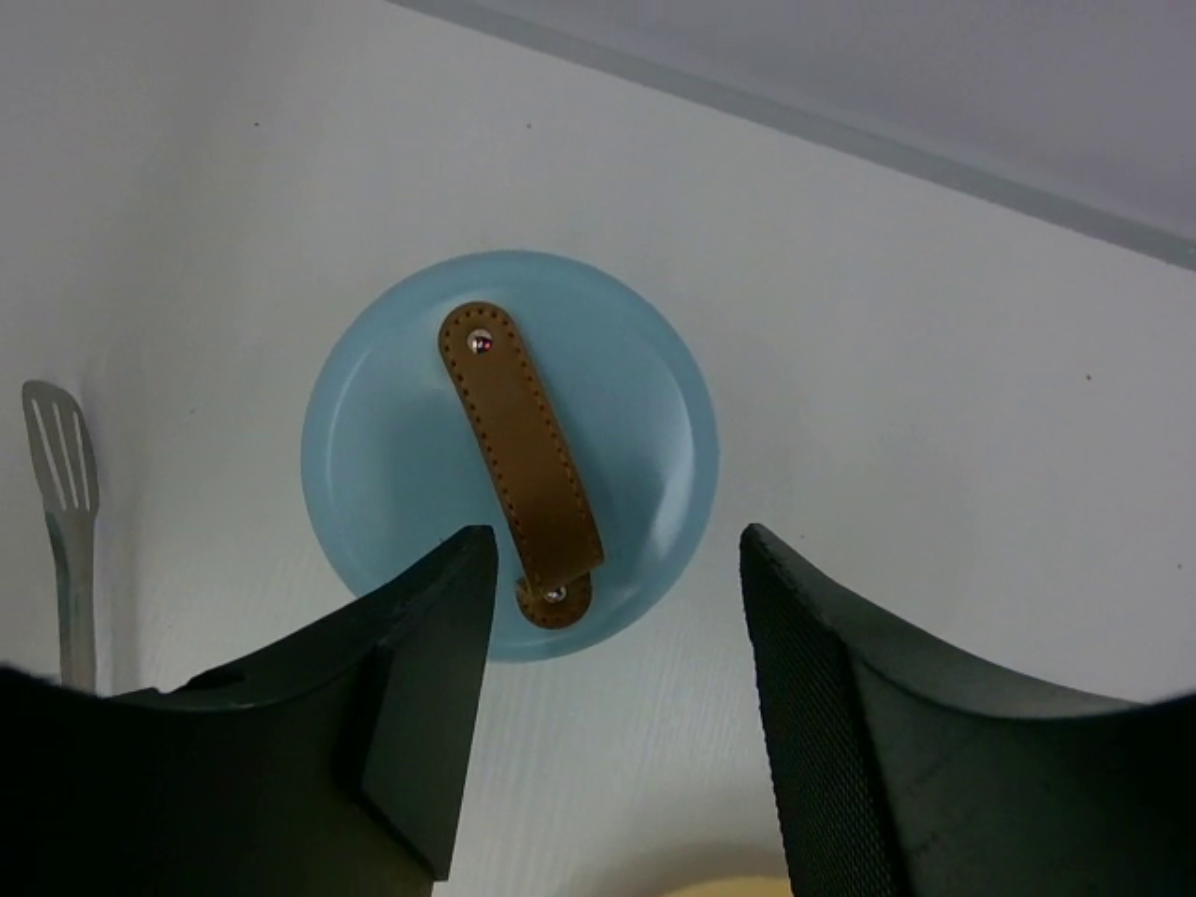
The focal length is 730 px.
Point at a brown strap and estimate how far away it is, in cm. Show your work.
Pixel: (533, 471)
Edges: (475, 303), (575, 621)
Size in pixels = √((575 − 475)² + (621 − 303)²) = 333 px
Physical size ≈ 8.0 cm
Depth = focal length × physical size ÷ size in pixels = 730 × 8.0 ÷ 333 = 17.5 cm
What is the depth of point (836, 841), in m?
0.085
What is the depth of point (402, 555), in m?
0.177
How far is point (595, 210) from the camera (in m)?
0.374
